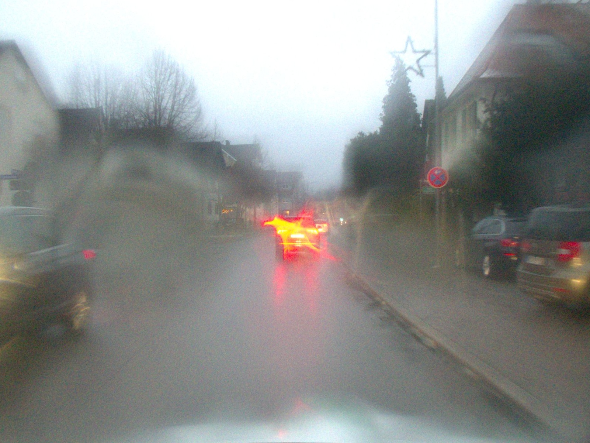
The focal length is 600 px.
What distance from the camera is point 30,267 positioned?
6.31 meters

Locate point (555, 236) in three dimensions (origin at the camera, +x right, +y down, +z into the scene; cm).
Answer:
(379, 20, 868)

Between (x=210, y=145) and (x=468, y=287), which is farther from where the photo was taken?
(x=210, y=145)

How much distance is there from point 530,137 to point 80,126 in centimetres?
1829

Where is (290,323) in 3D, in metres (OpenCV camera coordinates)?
(-0.07, 1.46, 8.98)

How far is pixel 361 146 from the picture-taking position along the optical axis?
41.2 metres

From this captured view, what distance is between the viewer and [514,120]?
17.9m

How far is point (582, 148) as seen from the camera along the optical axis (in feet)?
55.6

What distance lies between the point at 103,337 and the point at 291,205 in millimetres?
15563

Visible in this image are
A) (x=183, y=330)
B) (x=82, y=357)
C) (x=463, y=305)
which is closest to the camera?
(x=82, y=357)

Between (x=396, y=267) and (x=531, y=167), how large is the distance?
4.76 m

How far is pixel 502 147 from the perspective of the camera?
18.6m

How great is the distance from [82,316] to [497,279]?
9402 millimetres

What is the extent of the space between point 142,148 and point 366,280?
57.7 feet

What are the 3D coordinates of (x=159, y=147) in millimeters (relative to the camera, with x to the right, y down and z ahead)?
(-6755, -3524, 29661)

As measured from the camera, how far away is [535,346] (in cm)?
702

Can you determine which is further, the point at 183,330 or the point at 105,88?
the point at 105,88

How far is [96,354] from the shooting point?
679 cm

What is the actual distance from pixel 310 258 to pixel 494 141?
8098 millimetres

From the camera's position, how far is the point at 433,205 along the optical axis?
85.8ft

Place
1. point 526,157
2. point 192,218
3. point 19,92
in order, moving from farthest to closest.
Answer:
point 192,218, point 19,92, point 526,157

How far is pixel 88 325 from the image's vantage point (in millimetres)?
8192

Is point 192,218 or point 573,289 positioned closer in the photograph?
point 573,289
